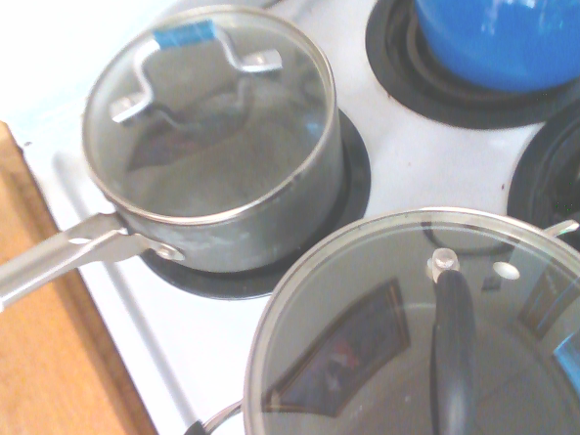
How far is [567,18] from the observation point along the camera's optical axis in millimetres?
376

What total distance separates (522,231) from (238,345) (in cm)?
20.2

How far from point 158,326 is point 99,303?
47mm

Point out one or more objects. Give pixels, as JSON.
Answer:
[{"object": "lid", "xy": [379, 341]}]

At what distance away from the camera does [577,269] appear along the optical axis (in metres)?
0.26

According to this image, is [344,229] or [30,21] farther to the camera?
[30,21]

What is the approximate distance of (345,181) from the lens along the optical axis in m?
0.43

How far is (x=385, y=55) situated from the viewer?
0.47 metres

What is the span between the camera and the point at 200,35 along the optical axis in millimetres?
311

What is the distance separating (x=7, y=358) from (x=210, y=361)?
0.448ft

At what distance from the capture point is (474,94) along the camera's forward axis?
447mm

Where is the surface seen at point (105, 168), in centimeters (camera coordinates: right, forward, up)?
(-10.8, 34.6, 2.9)

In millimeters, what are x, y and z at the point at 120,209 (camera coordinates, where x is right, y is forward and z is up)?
(-98, 343, 5)

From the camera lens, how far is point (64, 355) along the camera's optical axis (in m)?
0.39

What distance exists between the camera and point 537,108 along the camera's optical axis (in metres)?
0.43

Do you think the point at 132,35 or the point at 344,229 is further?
the point at 132,35

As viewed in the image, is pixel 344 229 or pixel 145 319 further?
pixel 145 319

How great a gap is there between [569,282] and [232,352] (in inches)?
8.42
